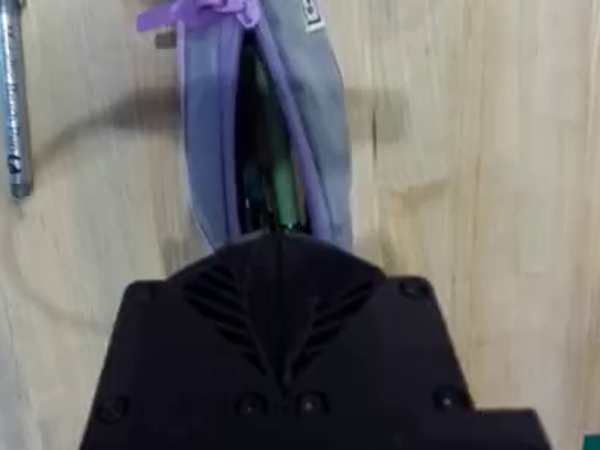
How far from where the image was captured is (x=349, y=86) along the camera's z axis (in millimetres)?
327

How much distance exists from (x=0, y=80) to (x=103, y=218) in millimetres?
92

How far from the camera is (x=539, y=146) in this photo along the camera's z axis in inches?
14.07

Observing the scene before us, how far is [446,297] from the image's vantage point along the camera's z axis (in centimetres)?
37.4

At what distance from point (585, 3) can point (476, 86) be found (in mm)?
81

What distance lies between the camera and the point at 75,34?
0.966 feet

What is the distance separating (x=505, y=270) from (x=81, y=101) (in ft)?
0.931

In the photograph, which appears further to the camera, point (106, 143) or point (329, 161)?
point (106, 143)

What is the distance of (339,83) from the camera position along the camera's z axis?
0.274 metres

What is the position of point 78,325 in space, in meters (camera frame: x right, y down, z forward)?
(-0.135, 0.061, 0.337)

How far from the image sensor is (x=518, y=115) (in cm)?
34.9

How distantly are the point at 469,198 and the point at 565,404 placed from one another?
0.176 metres

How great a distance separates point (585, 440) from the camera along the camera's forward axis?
424mm

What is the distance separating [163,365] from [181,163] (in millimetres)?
213

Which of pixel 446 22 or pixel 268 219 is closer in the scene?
pixel 268 219

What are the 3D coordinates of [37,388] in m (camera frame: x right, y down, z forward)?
(-0.163, 0.101, 0.343)

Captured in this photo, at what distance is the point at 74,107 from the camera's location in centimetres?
30.4

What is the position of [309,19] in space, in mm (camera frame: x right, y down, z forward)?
(4, -95, 254)

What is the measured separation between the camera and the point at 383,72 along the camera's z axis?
328 millimetres

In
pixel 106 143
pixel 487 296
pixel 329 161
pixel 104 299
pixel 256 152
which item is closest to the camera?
pixel 329 161

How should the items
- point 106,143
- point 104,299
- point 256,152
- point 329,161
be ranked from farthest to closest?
point 104,299 > point 106,143 > point 256,152 > point 329,161

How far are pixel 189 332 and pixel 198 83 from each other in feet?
0.417

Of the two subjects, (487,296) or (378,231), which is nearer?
(378,231)
